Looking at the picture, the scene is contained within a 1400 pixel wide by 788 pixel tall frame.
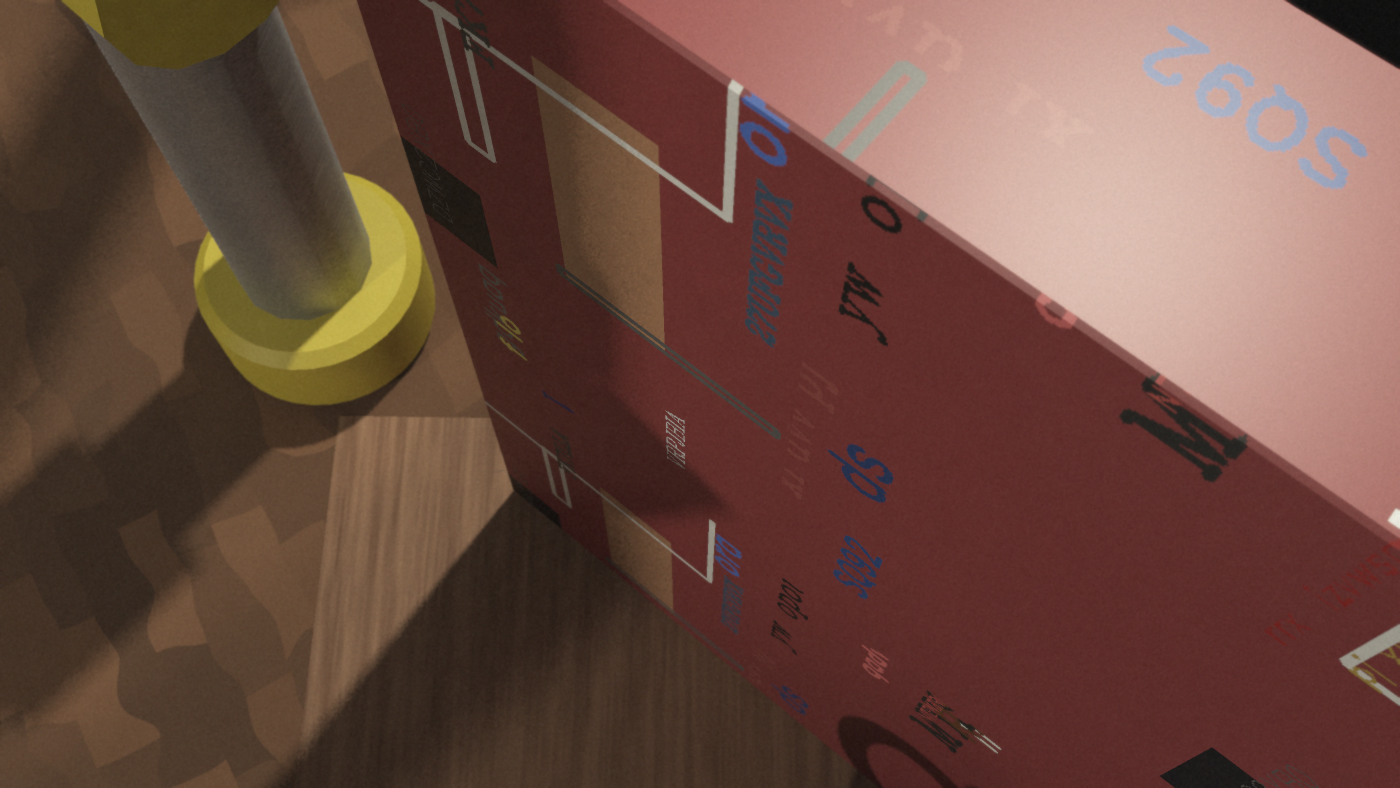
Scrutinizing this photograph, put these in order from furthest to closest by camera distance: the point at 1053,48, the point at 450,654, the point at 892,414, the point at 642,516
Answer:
the point at 450,654
the point at 642,516
the point at 892,414
the point at 1053,48

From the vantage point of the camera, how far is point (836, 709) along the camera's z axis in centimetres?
38.8

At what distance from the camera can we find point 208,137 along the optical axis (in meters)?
0.354

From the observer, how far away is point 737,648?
1.356 feet

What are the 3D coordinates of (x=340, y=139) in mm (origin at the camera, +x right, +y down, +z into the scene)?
(-125, -88, 512)

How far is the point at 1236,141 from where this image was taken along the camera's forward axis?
178 millimetres

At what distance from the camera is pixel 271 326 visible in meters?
0.444

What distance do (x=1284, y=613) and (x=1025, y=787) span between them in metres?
0.149

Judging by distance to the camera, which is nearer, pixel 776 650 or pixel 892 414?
pixel 892 414

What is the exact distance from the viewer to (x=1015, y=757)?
311 mm

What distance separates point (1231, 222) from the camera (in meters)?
0.173

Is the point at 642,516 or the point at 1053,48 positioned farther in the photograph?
the point at 642,516

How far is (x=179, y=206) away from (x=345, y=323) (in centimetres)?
9.9

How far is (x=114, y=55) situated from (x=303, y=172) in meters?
0.065

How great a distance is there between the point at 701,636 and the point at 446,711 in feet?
0.256

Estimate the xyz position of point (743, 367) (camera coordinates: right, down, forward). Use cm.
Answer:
(0.7, -0.4, 24.8)

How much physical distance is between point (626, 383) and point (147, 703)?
0.723 ft

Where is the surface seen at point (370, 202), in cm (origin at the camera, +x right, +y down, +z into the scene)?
(-10.3, -6.0, 46.1)

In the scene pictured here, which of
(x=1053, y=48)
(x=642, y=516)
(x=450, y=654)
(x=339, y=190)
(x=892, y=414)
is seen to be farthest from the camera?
(x=450, y=654)

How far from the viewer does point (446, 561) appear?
1.481 ft

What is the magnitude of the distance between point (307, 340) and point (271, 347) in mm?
11

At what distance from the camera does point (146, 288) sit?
488mm
